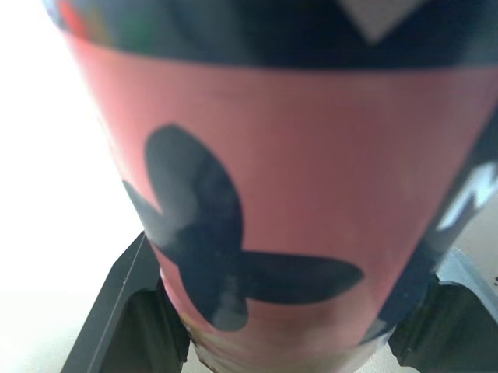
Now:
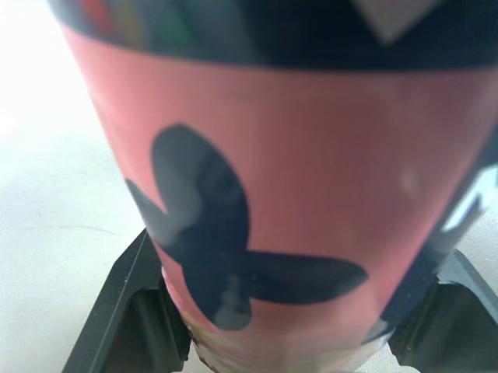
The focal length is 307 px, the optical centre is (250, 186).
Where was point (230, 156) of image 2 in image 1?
moved
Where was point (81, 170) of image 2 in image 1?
hidden
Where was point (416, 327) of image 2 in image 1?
on the gripper
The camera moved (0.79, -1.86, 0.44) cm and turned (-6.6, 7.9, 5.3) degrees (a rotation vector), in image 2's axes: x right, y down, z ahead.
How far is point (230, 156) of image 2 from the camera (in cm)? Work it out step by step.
In image 1: it moved, so can't triangulate
Depth ≈ 4.4 cm
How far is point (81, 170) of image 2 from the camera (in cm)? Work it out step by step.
In image 1: hidden, so can't triangulate
Depth ≈ 15.6 cm
